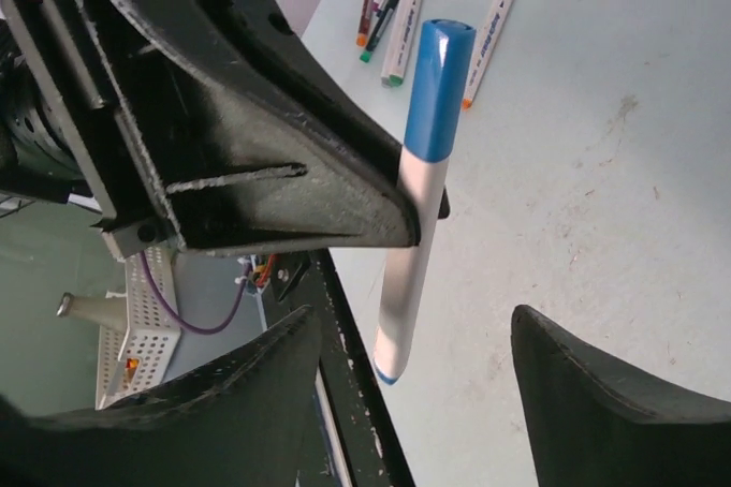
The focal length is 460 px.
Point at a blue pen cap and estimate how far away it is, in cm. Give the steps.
Position in the image: (448, 37)
Endpoints: (412, 86), (462, 95)
Apparent size = √((462 - 412)² + (95 - 86)²) = 51 px
True size ≈ 1.1 cm
Depth = focal length × true size / apparent size = 460 × 1.1 / 51 = 9.9 cm
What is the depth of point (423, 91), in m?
0.105
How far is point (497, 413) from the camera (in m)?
0.283
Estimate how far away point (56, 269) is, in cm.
152.7
